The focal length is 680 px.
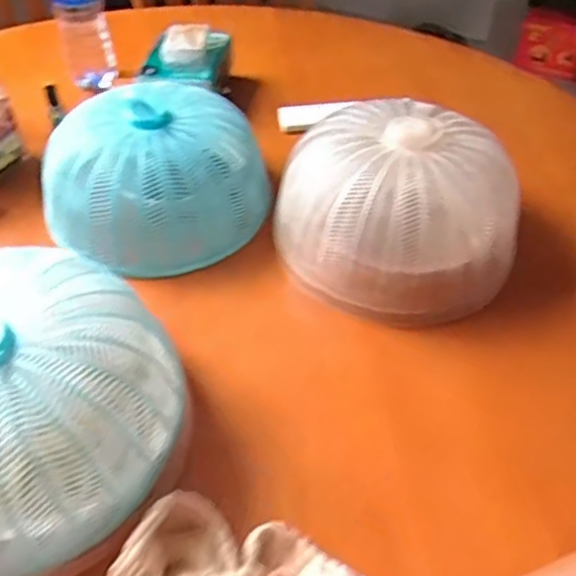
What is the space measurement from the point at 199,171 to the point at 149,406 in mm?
251

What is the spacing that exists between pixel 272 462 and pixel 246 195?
267 mm

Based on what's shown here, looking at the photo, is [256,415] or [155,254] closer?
[256,415]

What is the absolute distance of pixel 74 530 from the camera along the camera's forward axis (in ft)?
1.50

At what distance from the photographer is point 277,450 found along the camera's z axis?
0.56 metres

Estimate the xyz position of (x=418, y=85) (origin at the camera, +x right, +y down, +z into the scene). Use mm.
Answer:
(178, -277, 909)

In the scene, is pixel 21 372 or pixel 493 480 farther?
pixel 493 480

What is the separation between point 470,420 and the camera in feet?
1.93

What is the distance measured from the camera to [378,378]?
603 millimetres

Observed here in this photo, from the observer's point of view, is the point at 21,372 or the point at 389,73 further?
the point at 389,73

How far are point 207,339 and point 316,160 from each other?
0.660 ft

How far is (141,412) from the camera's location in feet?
1.57

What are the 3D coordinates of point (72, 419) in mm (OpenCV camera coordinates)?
(-137, 83, 439)

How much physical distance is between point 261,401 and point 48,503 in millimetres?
202

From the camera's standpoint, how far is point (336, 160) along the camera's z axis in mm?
642

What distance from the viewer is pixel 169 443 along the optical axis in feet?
1.65

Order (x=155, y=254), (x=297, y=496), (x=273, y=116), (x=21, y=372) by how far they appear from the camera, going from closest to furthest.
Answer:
(x=21, y=372) < (x=297, y=496) < (x=155, y=254) < (x=273, y=116)

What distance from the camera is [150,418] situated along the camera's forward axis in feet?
1.59

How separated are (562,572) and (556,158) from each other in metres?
0.56

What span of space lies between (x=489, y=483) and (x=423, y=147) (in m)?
0.29

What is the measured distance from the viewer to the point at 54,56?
906 mm

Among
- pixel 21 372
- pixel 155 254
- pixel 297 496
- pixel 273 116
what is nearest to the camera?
pixel 21 372

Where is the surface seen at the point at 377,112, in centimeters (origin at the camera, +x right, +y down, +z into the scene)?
(8.8, -17.3, 65.5)
